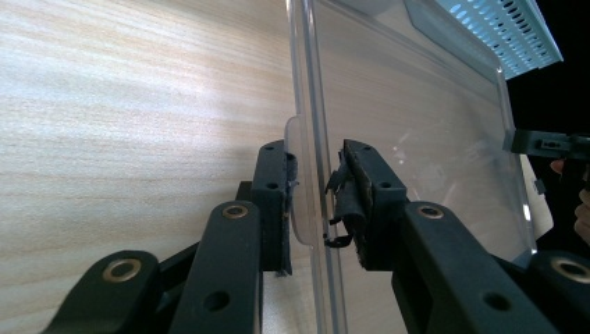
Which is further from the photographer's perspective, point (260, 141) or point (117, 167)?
point (260, 141)

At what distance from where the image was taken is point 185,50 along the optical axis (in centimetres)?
11.5

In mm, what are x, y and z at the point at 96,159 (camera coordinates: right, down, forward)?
(-56, -2, 85)

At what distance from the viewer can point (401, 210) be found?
0.078 metres

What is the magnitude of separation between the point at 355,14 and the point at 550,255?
0.197m

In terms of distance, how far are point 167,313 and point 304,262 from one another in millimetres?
57

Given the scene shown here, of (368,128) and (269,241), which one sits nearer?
(269,241)

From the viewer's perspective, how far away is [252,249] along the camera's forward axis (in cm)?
6.0

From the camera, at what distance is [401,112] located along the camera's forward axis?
0.704 ft

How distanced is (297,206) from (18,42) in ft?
0.302

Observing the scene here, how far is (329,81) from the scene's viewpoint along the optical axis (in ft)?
0.545

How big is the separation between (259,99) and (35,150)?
0.079 meters

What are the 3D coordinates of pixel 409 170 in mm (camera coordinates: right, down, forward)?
(77, 2, 201)

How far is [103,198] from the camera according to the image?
8.3 centimetres

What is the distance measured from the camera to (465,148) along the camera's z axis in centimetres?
27.7

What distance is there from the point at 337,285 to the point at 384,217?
4.1cm

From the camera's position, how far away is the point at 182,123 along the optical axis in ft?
0.346

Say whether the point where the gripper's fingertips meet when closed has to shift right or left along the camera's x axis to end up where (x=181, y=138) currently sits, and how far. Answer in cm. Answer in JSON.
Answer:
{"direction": "left", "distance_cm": 4.8}

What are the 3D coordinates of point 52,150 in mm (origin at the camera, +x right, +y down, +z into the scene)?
(-64, -4, 78)

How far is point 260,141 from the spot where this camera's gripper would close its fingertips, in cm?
3.2

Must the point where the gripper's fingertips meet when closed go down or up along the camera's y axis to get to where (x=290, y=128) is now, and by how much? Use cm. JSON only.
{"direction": "up", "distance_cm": 2.3}

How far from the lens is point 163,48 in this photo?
10.9 cm

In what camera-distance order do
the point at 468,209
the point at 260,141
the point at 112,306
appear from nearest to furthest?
1. the point at 112,306
2. the point at 260,141
3. the point at 468,209

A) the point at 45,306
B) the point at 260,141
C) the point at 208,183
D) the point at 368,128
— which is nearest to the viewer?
the point at 45,306

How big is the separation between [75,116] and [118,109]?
12mm

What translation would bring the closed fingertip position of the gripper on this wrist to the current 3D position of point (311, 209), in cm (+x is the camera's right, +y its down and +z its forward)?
(-0.4, 0.7, -0.8)

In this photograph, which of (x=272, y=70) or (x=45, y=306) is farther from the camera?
(x=272, y=70)
